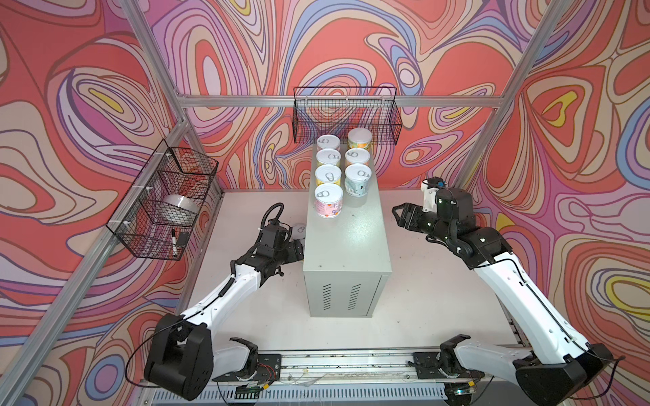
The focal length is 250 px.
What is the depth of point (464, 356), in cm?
61.9
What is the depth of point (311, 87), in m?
0.914
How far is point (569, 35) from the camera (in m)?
0.698
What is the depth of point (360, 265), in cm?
58.7
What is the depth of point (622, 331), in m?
0.563
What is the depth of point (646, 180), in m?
0.524
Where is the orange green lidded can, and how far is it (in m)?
(361, 137), 0.783 m
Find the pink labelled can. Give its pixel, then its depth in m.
(326, 141), 0.807 m
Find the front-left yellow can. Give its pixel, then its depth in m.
(324, 173), 0.706 m
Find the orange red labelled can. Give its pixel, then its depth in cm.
(354, 155), 76.2 cm
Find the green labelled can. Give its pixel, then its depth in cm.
(326, 156), 76.1 cm
